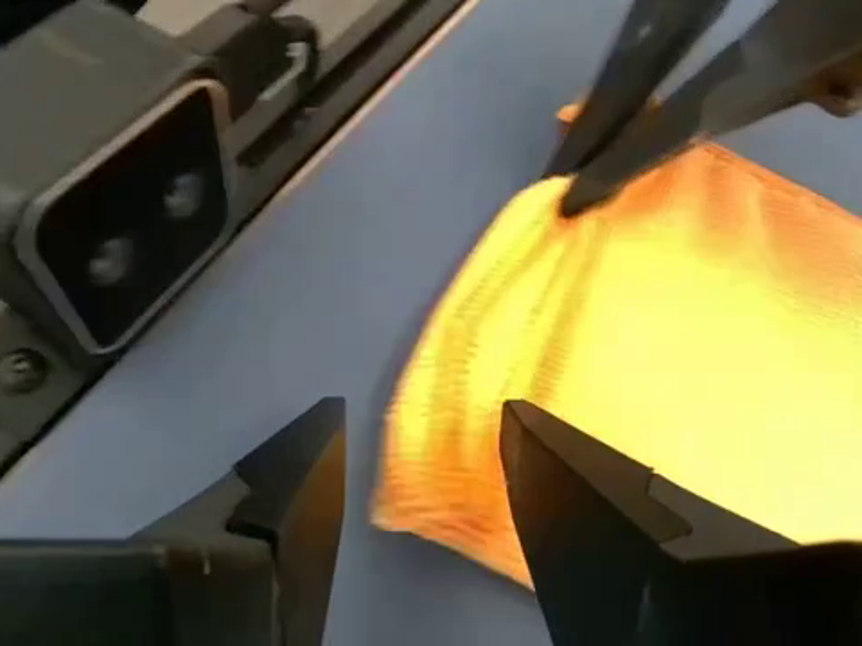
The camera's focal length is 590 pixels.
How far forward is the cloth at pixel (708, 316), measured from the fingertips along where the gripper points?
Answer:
Still 4.8 cm.
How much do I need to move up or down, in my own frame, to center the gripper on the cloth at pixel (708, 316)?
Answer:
Just 0.4 cm up.
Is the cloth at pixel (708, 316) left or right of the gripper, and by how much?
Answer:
Roughly 7.9 cm right.
